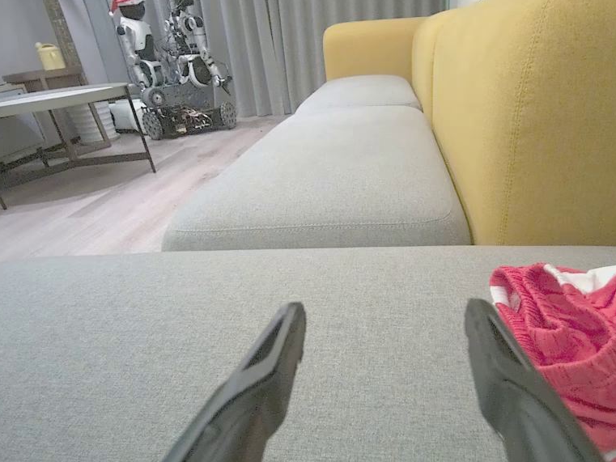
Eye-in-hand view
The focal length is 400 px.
Between point (497, 388) and point (17, 19), the one that comes first in depth is point (497, 388).
The camera is separated from point (116, 120) by 3.71 meters.
The camera sees point (280, 164) at a depth of 0.93 meters.
In this image, the depth of point (346, 438) is roughly 0.25 meters.
Measured from the camera, point (214, 98) is 3.53 meters away.
